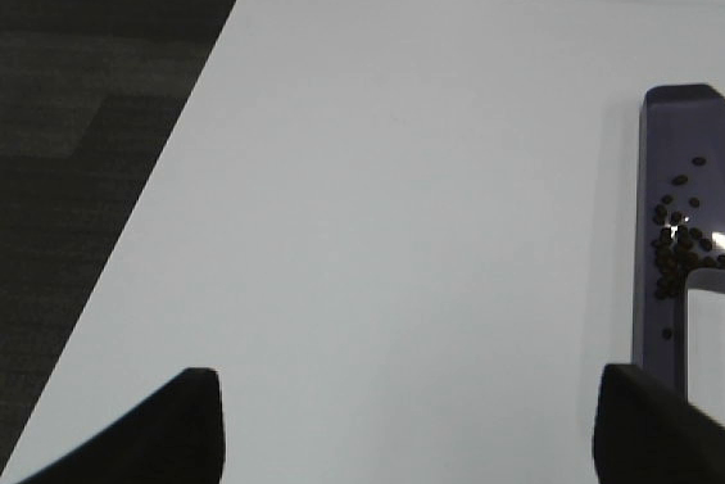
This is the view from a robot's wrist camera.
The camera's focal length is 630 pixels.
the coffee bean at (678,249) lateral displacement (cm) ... right 19.6
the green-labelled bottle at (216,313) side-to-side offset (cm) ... green-labelled bottle not visible
